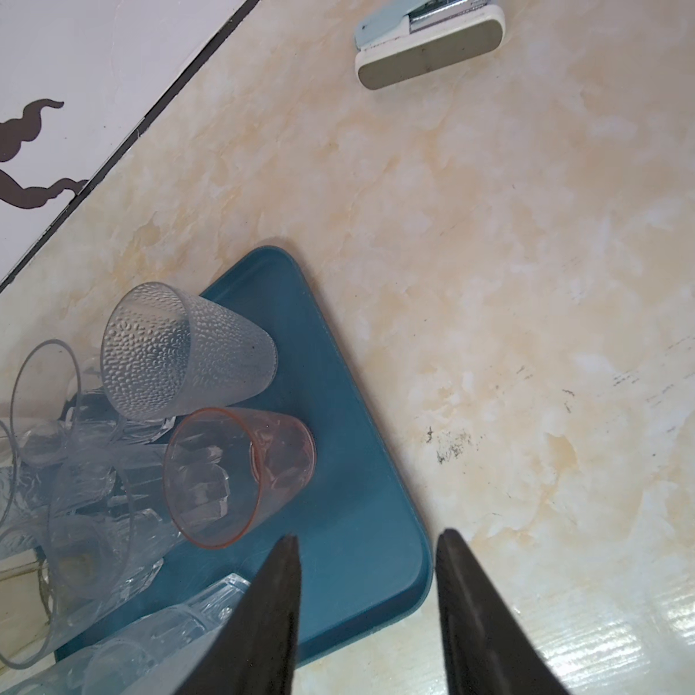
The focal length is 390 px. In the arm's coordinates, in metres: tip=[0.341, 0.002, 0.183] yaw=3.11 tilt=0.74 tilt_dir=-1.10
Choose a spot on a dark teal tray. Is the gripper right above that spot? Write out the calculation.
Dark teal tray: pixel (353, 519)
Where the gripper would land: (479, 465)
Error right in the picture ≈ -0.088 m
Error up in the picture ≈ -0.040 m
Picture right, in the arm's axes = (cos(yaw), sin(yaw)) = (cos(3.11), sin(3.11)) = (-1.000, 0.032)
Picture up, in the arm's axes = (-sin(yaw), cos(yaw)) = (-0.032, -1.000)
Move = error right · picture right + error up · picture up = -0.088 · (-1.000, 0.032) + (-0.040) · (-0.032, -1.000) = (0.089, 0.037) m
New position = tip + move = (0.341, 0.002) + (0.089, 0.037) = (0.430, 0.039) m
Distance to move = √(0.089² + 0.037²) = 0.096 m
Lined up (within 0.02 m)? 0.096 ≥ 0.02, so no
